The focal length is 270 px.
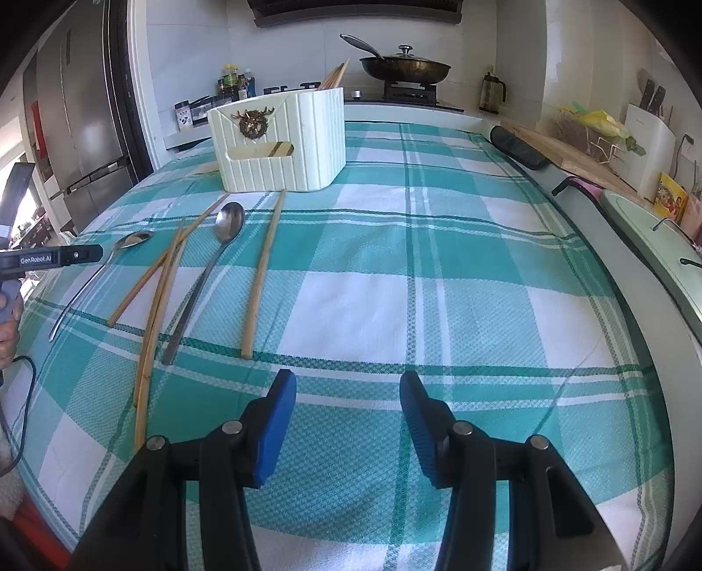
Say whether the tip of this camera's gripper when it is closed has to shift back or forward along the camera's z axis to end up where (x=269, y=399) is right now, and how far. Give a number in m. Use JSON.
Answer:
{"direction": "back", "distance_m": 0.038}

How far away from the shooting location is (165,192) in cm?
37.7

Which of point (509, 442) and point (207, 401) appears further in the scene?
point (207, 401)

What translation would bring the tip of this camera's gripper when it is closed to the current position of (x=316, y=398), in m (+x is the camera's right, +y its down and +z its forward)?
(-0.017, 0.014, 0.008)

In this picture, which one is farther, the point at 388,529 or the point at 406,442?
the point at 406,442

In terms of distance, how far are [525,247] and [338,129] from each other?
26.4 centimetres

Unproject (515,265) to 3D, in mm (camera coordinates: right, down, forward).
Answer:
(150, -34, 204)

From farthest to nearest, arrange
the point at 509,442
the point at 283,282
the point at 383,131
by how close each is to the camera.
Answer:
1. the point at 383,131
2. the point at 283,282
3. the point at 509,442

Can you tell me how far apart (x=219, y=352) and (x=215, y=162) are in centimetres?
48.6

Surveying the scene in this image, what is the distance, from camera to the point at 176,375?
0.471 ft

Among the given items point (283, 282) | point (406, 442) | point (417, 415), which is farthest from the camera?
point (283, 282)

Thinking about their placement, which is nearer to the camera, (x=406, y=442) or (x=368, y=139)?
(x=406, y=442)

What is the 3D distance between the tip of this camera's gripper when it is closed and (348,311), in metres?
0.058

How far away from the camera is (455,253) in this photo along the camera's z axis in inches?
8.55

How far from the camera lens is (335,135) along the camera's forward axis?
0.290m

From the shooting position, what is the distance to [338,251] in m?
0.222

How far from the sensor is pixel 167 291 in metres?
0.194

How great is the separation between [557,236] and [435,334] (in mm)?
224

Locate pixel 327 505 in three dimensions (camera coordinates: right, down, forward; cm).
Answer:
(-0.8, 9.2, 9.8)

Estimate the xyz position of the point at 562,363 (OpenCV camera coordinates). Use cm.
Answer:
(14.7, 4.1, 13.7)

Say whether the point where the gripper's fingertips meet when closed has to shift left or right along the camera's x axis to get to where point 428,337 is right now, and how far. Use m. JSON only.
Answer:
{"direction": "right", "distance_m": 0.050}

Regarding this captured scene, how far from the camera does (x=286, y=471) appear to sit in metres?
0.109

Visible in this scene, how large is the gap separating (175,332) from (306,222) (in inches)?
6.33

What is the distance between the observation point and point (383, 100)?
65.1 cm

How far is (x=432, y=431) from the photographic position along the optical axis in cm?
7.4

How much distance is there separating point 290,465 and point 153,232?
32.6 centimetres

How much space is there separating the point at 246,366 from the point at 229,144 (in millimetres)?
279
